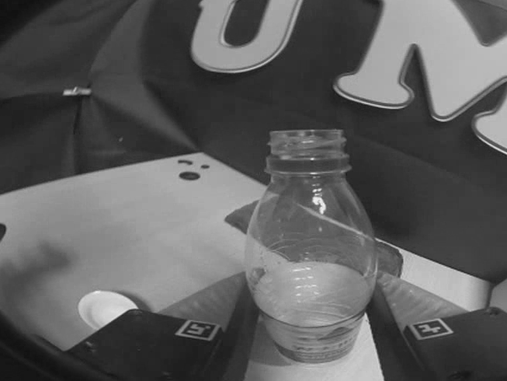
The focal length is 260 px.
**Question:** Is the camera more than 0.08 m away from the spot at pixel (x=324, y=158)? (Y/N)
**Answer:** Y.

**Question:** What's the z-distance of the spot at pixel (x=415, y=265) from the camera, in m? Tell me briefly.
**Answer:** That's 0.387 m.

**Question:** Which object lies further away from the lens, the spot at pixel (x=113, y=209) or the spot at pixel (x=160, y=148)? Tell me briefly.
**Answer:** The spot at pixel (x=160, y=148), I'd say.

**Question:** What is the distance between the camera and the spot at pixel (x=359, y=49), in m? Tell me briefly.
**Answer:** 0.333 m from the camera.

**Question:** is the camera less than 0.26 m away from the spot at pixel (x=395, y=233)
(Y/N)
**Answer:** N.

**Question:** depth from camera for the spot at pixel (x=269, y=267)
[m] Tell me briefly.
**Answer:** Roughly 0.104 m from the viewpoint.

